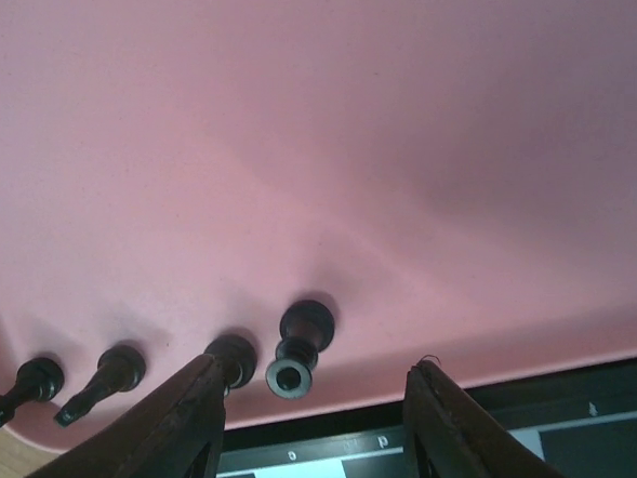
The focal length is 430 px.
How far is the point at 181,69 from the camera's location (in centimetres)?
13.6

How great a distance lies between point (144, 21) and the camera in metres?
0.13

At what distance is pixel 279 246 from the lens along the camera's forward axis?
144 mm

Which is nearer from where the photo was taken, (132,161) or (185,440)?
(185,440)

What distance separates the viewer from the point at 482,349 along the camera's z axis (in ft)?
0.46

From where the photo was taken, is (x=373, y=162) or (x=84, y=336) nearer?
(x=373, y=162)

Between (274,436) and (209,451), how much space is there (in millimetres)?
64

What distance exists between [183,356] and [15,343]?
71 millimetres

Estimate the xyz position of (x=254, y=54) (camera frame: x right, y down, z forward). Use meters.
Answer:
(-0.020, -0.058, 0.132)

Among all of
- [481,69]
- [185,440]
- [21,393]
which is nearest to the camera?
[185,440]

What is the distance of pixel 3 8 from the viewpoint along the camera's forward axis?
0.14 m

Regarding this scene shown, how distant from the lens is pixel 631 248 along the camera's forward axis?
12.9 centimetres

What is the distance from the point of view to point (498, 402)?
0.13 meters

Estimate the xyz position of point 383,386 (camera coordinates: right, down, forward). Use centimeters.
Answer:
(2.1, 4.9, 14.1)

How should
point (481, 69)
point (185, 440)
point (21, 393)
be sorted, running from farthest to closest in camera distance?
point (21, 393)
point (481, 69)
point (185, 440)

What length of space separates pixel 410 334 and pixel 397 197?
0.154 ft

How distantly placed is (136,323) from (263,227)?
62 mm

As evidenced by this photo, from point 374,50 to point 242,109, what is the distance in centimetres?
4.5

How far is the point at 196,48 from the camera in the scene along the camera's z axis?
134mm

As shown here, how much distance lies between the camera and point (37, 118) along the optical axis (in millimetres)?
146

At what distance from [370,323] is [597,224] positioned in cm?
7.7

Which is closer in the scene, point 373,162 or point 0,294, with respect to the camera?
point 373,162

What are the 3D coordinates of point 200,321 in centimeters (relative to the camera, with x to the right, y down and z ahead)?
(-4.3, 3.0, 15.3)
